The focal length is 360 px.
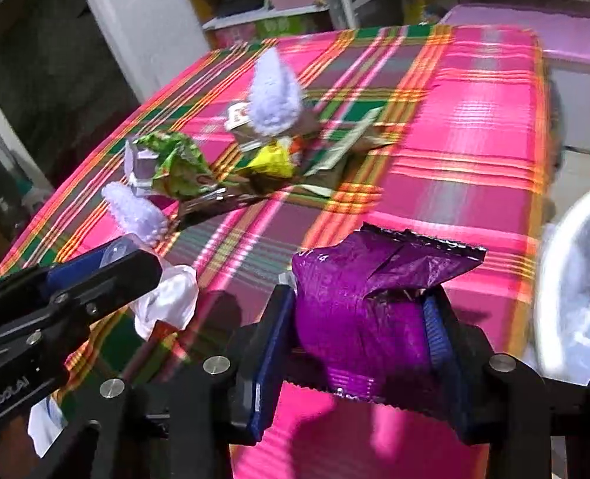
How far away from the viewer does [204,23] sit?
132.5 cm

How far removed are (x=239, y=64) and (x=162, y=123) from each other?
0.521 ft

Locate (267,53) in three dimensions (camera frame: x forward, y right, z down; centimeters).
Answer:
(29.8, -3.0, -16.7)

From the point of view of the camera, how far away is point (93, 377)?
0.219m

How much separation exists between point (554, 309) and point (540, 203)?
0.223 feet

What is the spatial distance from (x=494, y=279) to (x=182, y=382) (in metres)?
0.157

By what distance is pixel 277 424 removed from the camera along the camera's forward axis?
16.1 cm

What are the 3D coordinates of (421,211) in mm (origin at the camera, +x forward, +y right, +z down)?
(212, 77, -17)

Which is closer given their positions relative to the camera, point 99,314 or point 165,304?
point 99,314

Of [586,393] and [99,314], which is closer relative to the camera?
[586,393]

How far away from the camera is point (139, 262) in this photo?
15.5cm

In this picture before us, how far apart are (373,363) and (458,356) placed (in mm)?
29

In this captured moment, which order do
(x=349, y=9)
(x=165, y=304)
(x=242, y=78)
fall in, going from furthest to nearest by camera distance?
(x=349, y=9) > (x=242, y=78) > (x=165, y=304)

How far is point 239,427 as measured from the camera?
0.068 meters

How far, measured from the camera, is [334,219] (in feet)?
0.768

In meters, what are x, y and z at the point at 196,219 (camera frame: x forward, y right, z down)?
(0.288, -0.081, -0.015)

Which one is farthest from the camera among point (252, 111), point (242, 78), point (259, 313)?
point (242, 78)

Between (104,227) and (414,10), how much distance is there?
1.304 m

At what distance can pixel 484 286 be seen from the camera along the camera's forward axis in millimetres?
166

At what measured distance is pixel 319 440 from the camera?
5.87 inches

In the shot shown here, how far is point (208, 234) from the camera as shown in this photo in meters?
0.271

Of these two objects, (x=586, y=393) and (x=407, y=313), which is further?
(x=407, y=313)

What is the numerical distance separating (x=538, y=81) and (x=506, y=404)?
0.321 meters
